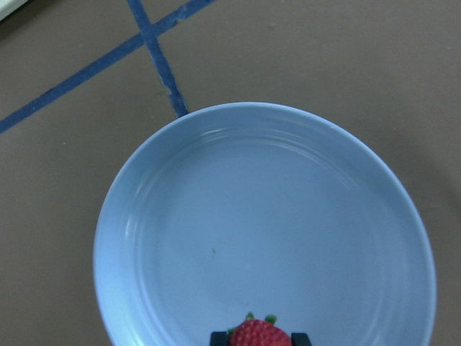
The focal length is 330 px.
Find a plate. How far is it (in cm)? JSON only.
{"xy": [253, 207], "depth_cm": 21.4}
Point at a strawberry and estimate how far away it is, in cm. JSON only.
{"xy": [253, 331], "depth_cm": 14.3}
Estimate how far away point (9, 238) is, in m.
0.273
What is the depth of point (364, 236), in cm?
19.4
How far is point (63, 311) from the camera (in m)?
0.258
